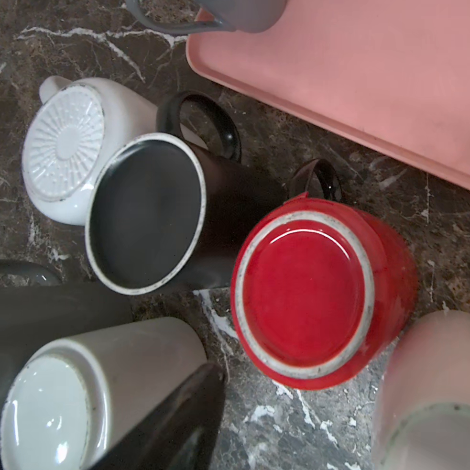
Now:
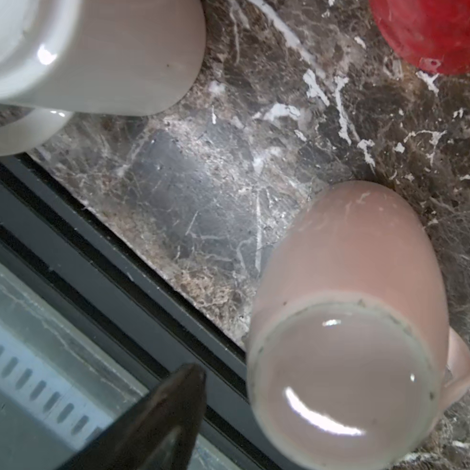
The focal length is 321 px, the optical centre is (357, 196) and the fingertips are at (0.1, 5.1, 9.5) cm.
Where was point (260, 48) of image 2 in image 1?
[242, 367]
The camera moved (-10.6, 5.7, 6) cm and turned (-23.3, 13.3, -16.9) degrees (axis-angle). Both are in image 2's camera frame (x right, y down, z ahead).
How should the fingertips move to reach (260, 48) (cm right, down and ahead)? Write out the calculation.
Match in image 1: (242, 367)
Lens distortion: small, but non-square pixels can throw off triangulation
Estimated depth ≈ 17.1 cm
Right of the camera ≈ -5.2 cm
Down from the camera ≈ -7.4 cm
From the fingertips = (right, down, depth) − fingertips = (-5.2, -7.4, 17.1) − (0.1, 5.1, 9.5) = (-5.3, -12.5, 7.6) cm
Between the fingers? no
